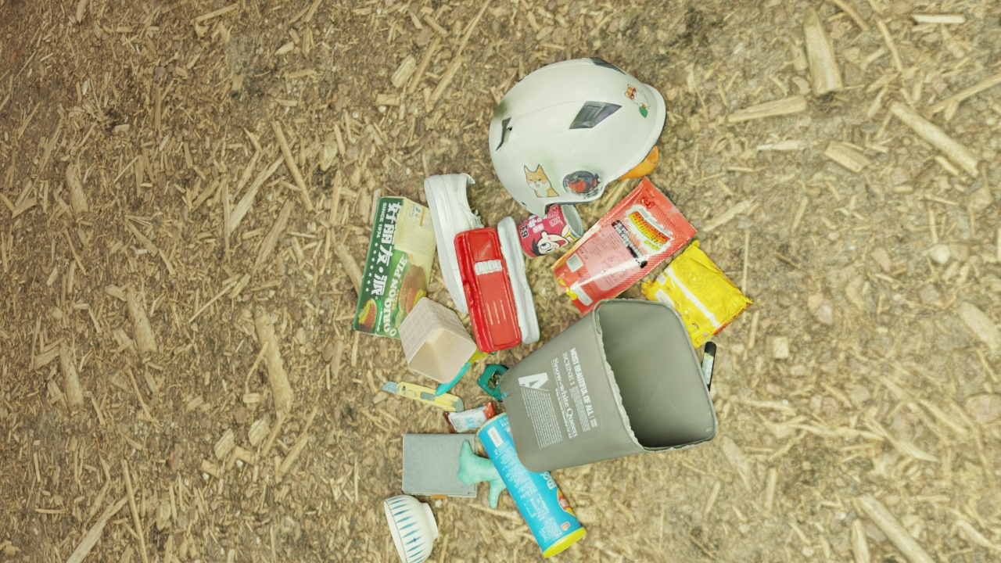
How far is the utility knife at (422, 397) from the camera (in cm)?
125.0
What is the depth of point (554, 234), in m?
1.11
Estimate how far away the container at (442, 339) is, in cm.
119.3
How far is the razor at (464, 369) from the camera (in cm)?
120.4
